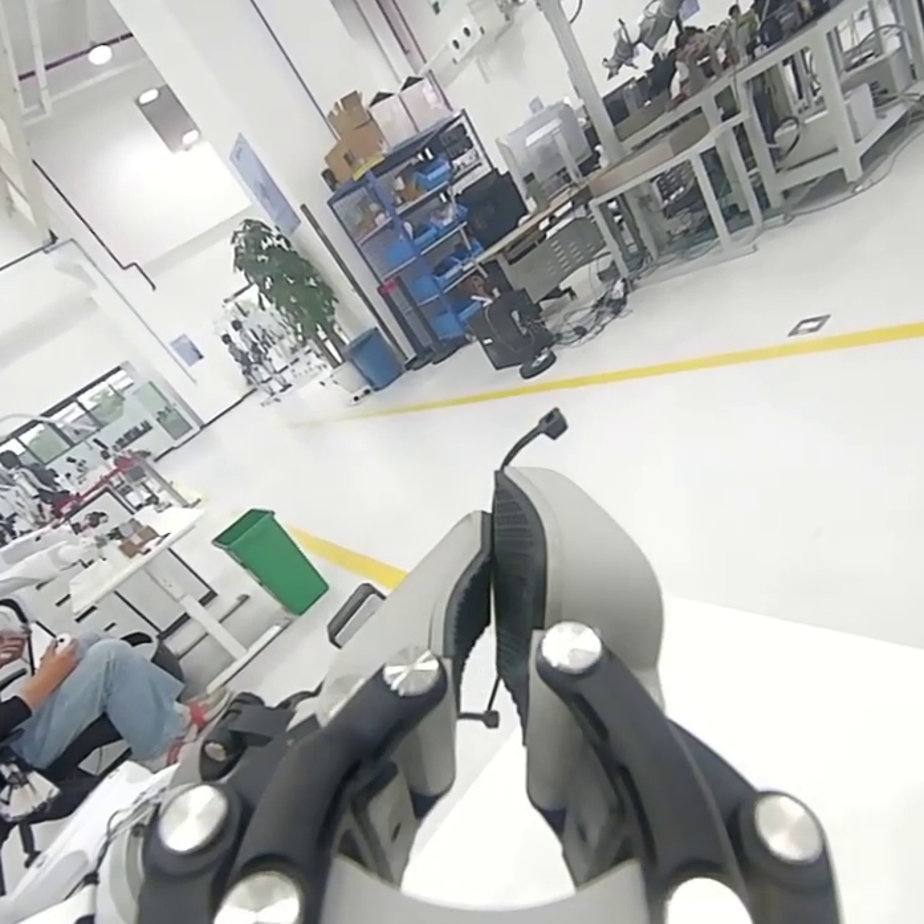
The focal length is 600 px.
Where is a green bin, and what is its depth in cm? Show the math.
Position in the image: (259, 544)
Opposite edges: (235, 521), (315, 601)
Size in pixels = sqrt((315 - 235)**2 + (601 - 521)**2) = 113 px
Physical size ~ 48.9 cm
Depth = focal length * physical size / size in pixels = 600 * 48.9 / 113 = 259.6 cm
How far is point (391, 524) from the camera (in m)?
2.953
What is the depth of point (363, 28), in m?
6.167
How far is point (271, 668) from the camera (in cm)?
241.3
